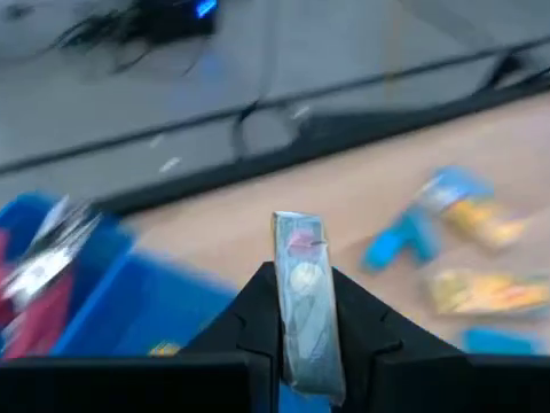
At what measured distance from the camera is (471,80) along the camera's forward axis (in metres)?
2.234

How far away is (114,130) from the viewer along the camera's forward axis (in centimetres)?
171.3

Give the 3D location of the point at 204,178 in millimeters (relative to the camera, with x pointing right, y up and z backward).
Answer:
(-73, 29, -381)

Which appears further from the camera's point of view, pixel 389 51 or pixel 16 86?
pixel 389 51

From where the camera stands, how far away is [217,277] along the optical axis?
32.9cm

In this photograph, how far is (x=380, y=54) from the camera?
2.365 m

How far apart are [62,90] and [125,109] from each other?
38.4cm

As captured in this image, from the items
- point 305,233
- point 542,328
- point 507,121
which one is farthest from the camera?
point 507,121

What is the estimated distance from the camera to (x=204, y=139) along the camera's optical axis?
172.4 cm

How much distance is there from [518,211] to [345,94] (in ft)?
5.764

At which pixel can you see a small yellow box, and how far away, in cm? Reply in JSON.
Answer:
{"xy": [490, 293], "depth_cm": 33.2}

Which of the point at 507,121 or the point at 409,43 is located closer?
the point at 507,121

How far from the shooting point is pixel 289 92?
6.644 feet

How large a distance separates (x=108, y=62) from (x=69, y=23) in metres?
0.555

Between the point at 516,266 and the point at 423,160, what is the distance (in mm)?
152

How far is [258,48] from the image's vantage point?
7.529ft

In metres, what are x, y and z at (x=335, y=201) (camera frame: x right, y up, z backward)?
(0.063, 0.005, -0.398)

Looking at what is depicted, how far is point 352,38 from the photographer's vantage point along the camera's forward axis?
2.472 metres
